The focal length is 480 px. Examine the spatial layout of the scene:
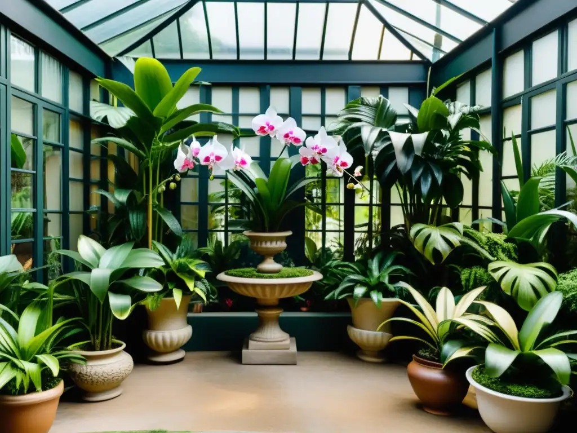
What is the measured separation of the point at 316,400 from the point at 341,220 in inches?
76.1

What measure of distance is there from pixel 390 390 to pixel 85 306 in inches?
76.4

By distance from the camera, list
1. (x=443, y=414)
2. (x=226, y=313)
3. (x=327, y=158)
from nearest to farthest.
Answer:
(x=443, y=414), (x=327, y=158), (x=226, y=313)

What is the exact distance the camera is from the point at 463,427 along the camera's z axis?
8.09ft

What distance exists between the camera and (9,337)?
2268 mm

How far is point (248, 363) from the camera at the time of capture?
3529 mm

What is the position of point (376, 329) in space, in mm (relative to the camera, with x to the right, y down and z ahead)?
(655, 839, 3580)

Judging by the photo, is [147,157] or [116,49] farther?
[116,49]

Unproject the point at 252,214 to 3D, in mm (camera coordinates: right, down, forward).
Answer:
(-277, -15, 3729)

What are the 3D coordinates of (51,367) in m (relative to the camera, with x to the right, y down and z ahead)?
(-1.08, 0.69, 2.19)

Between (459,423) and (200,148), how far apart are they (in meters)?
2.25

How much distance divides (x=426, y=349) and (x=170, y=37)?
3500 mm

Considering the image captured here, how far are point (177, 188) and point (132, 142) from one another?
0.82 meters

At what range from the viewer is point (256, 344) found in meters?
3.56

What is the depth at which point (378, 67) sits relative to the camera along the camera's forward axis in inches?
175

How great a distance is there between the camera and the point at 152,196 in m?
3.70

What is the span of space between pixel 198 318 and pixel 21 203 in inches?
61.5

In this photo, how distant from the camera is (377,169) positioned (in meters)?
3.64

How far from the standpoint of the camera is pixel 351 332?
3656 mm

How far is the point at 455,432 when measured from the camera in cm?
240

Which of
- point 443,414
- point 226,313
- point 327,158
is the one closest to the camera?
point 443,414

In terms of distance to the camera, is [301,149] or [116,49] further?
[116,49]

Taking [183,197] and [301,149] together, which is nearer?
[301,149]
